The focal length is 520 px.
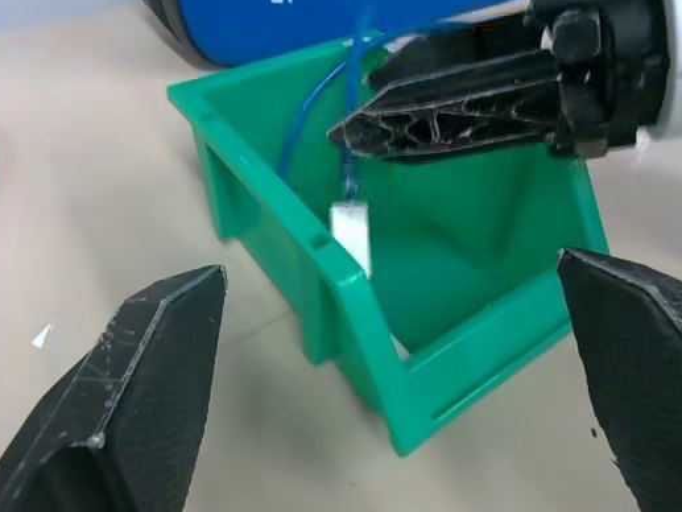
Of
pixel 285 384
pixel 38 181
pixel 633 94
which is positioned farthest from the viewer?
pixel 38 181

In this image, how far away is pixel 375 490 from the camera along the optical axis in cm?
18.0

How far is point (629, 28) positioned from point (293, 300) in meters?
0.158

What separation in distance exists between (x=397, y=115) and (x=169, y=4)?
27.3 centimetres

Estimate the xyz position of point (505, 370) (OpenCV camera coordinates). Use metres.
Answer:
(0.057, 0.039, 0.179)

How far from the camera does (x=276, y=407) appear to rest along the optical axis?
203 millimetres

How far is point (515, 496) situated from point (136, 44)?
1.366 feet

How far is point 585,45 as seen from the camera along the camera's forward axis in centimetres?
13.6

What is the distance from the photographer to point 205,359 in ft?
0.288

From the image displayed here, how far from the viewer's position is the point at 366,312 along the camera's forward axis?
0.150 m

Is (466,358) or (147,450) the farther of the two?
(466,358)

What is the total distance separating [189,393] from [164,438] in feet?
0.033

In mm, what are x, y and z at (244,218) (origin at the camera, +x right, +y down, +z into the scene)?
(-45, -18, 245)

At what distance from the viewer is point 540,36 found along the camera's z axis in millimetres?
152

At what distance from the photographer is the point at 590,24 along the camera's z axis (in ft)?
0.437

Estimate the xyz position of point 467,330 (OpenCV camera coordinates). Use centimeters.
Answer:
(4.1, 2.4, 17.1)

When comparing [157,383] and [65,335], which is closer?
[157,383]

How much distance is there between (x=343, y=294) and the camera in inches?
5.82

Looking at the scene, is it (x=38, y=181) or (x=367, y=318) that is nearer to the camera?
(x=367, y=318)

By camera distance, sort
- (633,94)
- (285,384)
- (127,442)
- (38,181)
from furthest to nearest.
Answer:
(38,181)
(285,384)
(633,94)
(127,442)

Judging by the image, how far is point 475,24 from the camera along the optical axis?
173 millimetres

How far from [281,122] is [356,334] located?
0.136 m

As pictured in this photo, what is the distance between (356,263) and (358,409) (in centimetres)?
7.6
